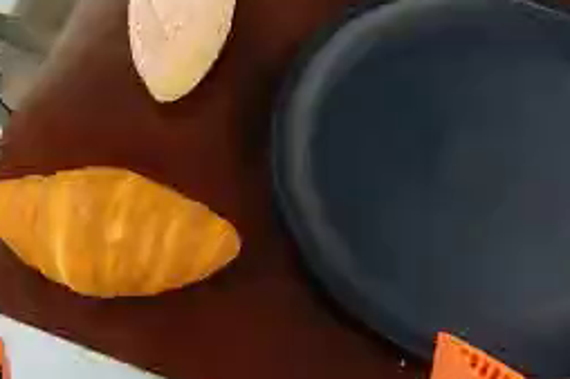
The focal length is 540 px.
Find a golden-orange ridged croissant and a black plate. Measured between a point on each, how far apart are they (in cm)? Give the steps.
Golden-orange ridged croissant: pixel (106, 232), depth: about 26.5 cm
Black plate: pixel (497, 180), depth: about 31.6 cm
Gap in the image plane: about 22.1 cm
Depth gap = 31.6 - 26.5 = 5.1 cm
Total distance = sqrt(gap in the image plane^2 + depth gap^2) = sqrt(22.1^2 + 5.1^2) = 22.7 cm
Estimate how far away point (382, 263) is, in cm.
29.7
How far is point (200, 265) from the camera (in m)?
0.281
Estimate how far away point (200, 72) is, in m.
0.319
